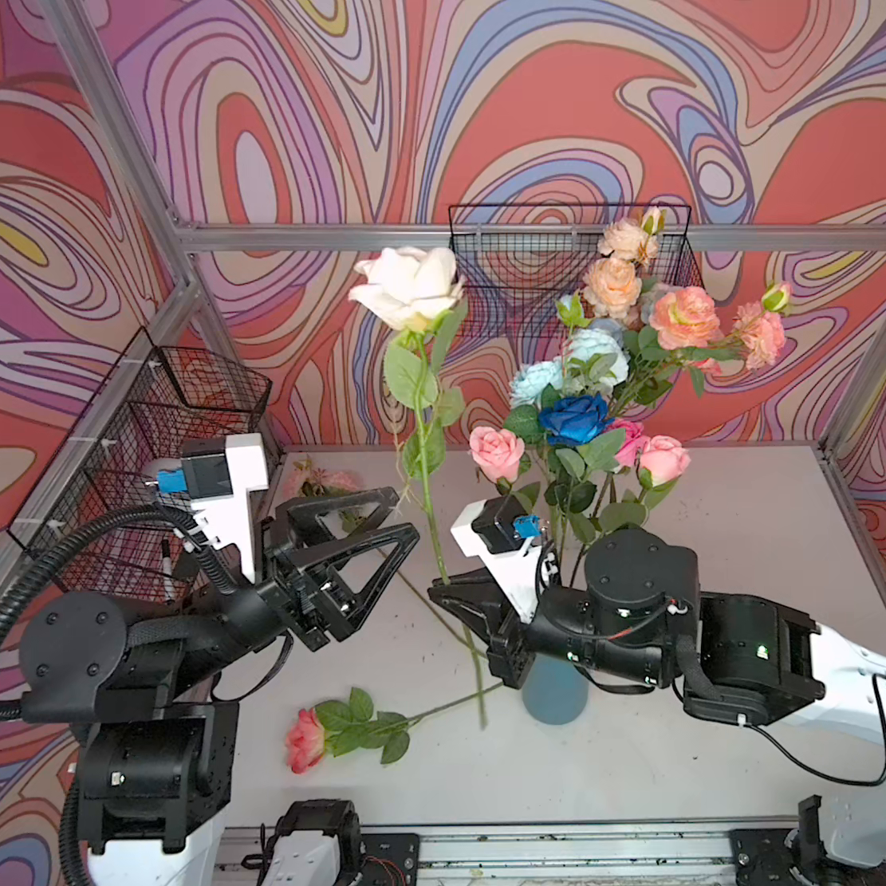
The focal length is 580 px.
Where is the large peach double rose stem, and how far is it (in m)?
(686, 328), 0.671 m
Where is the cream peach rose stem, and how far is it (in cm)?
(612, 283), 72.3 cm
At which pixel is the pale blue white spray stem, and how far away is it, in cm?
(591, 358), 63.6 cm
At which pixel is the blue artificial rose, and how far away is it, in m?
(583, 435), 0.588 m
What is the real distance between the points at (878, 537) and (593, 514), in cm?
76.7
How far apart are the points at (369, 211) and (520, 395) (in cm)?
50.5
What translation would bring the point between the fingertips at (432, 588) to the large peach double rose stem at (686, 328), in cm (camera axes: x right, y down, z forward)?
26.4, -27.4, 16.4
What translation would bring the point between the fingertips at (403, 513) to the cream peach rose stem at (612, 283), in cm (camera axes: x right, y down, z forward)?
19.8, -28.0, 29.0
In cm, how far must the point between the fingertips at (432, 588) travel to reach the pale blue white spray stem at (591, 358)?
30.5
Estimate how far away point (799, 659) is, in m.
0.393
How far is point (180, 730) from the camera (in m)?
0.372
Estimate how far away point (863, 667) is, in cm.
40.1
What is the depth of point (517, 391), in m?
0.640
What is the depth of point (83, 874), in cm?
35.1
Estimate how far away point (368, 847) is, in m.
0.749
